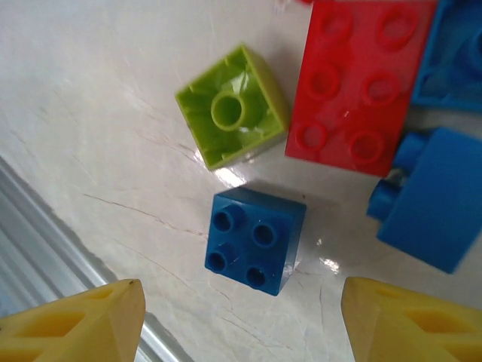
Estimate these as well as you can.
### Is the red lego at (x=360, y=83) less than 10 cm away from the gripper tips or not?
Yes.

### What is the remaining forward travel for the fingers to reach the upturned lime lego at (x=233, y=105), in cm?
4.1 cm.

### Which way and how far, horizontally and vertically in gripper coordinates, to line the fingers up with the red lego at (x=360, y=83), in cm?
3.3 cm right / 6.1 cm up.

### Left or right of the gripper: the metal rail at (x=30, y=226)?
Left.

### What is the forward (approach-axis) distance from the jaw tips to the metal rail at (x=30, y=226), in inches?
3.8 in.

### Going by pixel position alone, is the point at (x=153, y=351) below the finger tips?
Yes.

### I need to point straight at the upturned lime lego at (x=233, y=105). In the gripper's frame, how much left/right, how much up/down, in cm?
0.3 cm left / 5.0 cm up.

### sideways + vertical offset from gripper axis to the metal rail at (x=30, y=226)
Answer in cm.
14.3 cm left / 4.3 cm down.

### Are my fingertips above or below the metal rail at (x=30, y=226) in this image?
Below.

